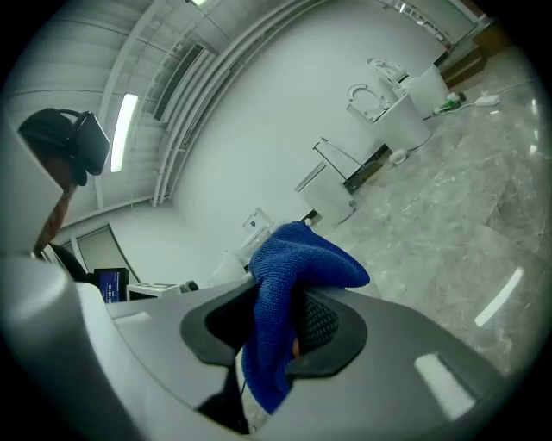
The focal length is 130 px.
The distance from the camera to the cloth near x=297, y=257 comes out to 9 cm.
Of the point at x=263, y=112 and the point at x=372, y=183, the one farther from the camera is the point at x=263, y=112.
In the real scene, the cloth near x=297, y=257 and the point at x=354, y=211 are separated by 105 cm, point to point.
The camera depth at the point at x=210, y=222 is 245 cm.
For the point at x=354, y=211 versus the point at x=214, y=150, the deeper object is the point at x=214, y=150.
